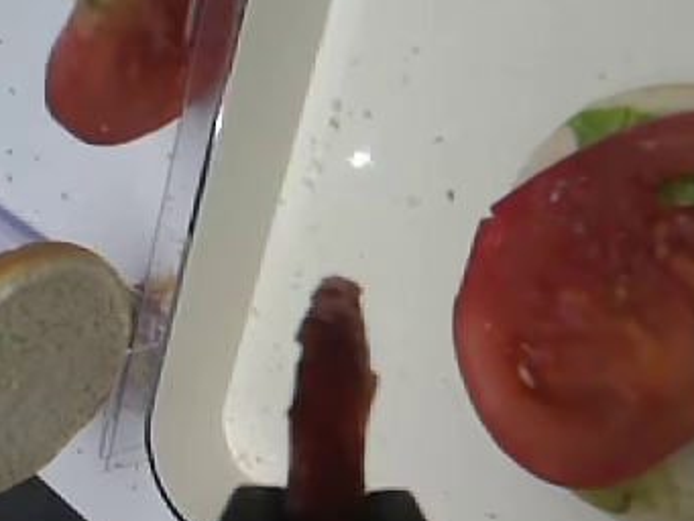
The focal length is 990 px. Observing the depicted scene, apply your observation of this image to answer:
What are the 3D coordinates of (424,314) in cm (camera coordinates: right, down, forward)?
(2.1, 1.5, 26.6)

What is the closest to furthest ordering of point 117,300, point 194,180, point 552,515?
1. point 552,515
2. point 194,180
3. point 117,300

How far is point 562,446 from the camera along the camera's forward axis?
0.21m

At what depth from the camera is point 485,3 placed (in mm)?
244

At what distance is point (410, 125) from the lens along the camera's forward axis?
0.26 meters

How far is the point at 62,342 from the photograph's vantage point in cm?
30.8

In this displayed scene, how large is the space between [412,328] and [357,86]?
67mm

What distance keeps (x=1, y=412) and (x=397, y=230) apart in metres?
0.14

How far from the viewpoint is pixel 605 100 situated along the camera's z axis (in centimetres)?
22.8

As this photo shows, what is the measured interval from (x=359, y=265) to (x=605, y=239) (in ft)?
0.29

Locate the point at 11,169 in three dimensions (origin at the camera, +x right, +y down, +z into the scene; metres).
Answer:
(-0.126, -0.034, 0.373)

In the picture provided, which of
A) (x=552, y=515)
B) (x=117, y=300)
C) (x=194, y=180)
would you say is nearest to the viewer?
(x=552, y=515)

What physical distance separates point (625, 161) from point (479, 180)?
0.180 ft

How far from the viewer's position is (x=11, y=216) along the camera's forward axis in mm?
373

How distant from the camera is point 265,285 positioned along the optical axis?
0.985ft

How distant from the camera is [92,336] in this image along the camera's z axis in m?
0.32

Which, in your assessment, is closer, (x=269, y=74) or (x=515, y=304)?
(x=515, y=304)

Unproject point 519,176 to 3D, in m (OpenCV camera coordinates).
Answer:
(0.039, -0.019, 0.225)

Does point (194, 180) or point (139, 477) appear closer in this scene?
point (194, 180)

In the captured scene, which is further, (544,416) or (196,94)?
(196,94)

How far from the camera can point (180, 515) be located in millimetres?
301

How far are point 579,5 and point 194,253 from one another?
4.87 inches
